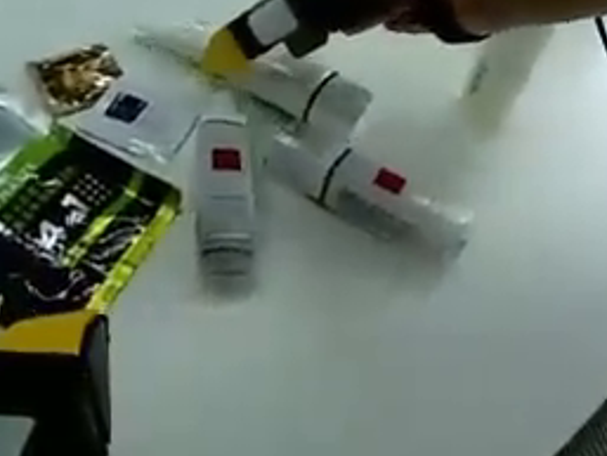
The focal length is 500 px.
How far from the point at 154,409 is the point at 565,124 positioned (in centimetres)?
40.5

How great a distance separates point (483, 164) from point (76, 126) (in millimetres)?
278

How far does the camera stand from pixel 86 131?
280 mm

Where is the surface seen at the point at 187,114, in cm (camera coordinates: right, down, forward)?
(-7.6, -7.0, 31.1)

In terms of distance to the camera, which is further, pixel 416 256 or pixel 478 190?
pixel 478 190

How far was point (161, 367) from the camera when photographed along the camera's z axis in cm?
20.9

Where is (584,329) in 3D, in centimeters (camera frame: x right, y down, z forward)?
(16.1, 7.0, 26.2)

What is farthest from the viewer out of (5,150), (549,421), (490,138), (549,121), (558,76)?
(558,76)

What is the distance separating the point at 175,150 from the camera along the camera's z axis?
290 mm

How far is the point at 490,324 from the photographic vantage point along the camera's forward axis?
0.26 meters

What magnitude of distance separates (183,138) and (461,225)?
171mm

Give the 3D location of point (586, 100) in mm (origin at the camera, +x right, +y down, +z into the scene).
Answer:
(296, -123, 450)

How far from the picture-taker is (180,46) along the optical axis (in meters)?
0.35

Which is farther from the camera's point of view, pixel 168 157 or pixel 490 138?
pixel 490 138

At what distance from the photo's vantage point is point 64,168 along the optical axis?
25.6cm

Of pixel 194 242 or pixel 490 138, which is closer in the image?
pixel 194 242

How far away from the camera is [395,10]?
257mm

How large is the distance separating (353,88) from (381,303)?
13.9 cm

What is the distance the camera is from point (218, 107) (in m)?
0.28

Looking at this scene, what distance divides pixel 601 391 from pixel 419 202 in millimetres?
151

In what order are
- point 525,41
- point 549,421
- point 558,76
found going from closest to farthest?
point 549,421 → point 525,41 → point 558,76

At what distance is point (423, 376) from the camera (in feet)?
0.76

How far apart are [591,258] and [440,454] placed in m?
0.18
